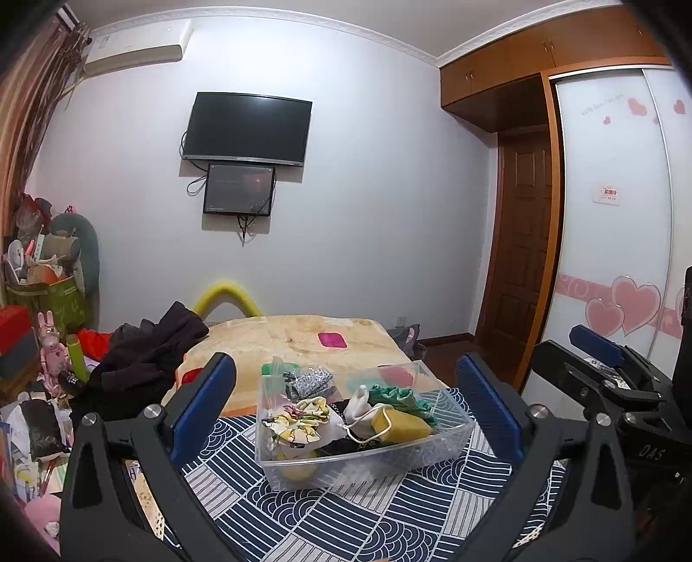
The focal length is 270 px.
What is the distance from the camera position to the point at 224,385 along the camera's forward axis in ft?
0.334

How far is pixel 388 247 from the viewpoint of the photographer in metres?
1.820

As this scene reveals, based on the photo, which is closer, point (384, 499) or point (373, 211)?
point (384, 499)

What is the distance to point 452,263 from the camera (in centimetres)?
208.1

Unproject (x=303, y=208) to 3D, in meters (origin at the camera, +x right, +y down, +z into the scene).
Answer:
(-0.258, -0.437, 1.548)

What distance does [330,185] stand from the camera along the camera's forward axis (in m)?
1.575

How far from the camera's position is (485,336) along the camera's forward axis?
215.1 cm

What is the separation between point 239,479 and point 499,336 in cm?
230.4

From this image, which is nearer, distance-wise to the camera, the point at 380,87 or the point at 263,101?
the point at 263,101

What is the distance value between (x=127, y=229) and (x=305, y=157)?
118.0 cm

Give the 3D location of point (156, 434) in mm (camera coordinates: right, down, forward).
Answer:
(-58, 47, 55)

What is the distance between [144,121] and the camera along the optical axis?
3.381 feet

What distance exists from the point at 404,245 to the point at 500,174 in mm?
1185

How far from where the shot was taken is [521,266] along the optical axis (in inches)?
71.03

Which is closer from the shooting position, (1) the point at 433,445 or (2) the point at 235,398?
(1) the point at 433,445

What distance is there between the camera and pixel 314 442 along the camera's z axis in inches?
9.26

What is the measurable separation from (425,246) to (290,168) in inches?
44.34

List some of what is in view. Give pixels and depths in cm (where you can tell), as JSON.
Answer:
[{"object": "white pouch", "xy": [361, 403], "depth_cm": 27.9}, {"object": "wardrobe", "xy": [614, 216]}, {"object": "yellow sponge", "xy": [409, 426], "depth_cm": 24.4}, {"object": "clear plastic bin", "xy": [449, 448]}, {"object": "green box", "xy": [51, 293]}, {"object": "beige blanket", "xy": [303, 342], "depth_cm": 82.4}]
